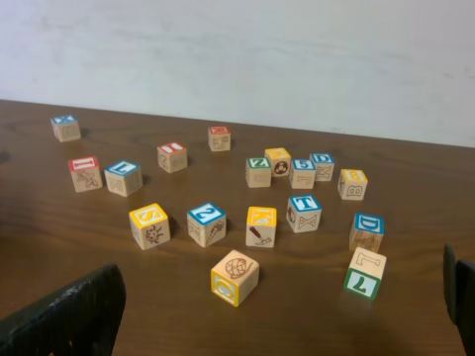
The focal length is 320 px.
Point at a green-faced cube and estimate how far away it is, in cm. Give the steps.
Location: (257, 164)
Edge pixels: (258, 157), (258, 187)
Span in pixels = 187 − 157 = 30 px
Real span ≈ 4.0 cm
Depth = focal length × real span / span in pixels = 320 × 4.0 / 30 = 42.7 cm
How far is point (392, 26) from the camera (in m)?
0.52
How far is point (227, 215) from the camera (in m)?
0.38
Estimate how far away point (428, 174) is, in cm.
51.8
